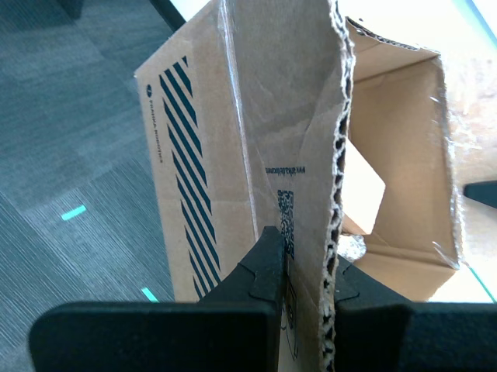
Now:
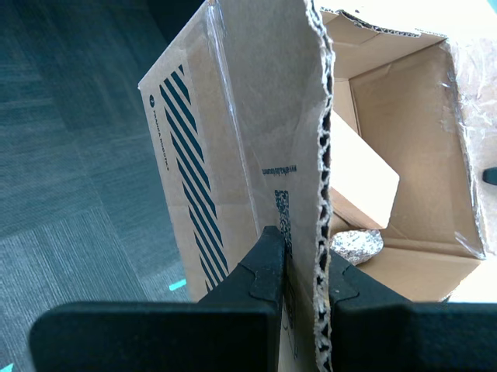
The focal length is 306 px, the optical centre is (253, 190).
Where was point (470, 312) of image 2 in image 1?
on the gripper
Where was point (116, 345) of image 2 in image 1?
on the gripper
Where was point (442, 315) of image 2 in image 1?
on the gripper
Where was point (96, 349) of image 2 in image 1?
on the gripper
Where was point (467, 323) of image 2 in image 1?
on the gripper
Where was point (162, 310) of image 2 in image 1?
on the gripper
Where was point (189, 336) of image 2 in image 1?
on the gripper
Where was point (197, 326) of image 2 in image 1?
on the gripper
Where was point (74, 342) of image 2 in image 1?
on the gripper
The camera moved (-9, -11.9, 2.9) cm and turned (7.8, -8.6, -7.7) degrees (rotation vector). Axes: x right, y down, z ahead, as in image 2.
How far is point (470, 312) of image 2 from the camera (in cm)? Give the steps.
Match in image 1: it moves with the camera, so can't triangulate
Depth ≈ 3.4 cm
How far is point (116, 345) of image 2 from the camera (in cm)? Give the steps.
Match in image 1: it moves with the camera, so can't triangulate
Depth ≈ 3.4 cm
